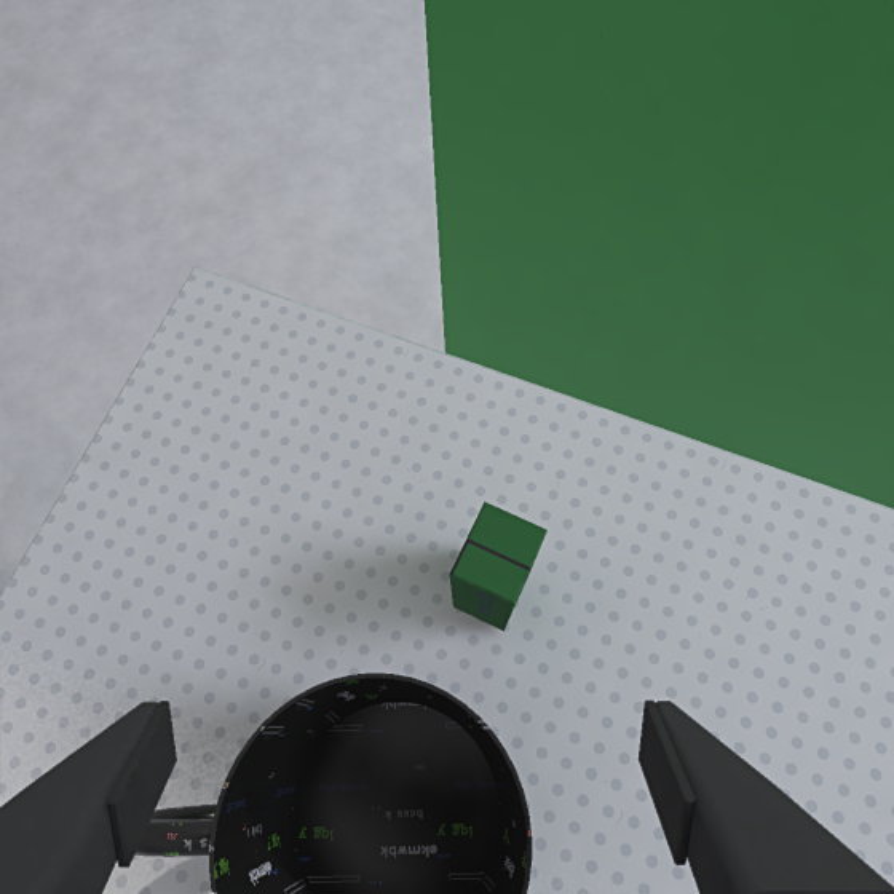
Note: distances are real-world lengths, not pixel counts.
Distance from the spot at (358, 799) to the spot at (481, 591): 10 centimetres
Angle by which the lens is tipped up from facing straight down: 20 degrees
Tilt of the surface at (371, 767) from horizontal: 0 degrees
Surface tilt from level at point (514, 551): 0 degrees
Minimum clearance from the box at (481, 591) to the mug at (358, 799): 3 centimetres
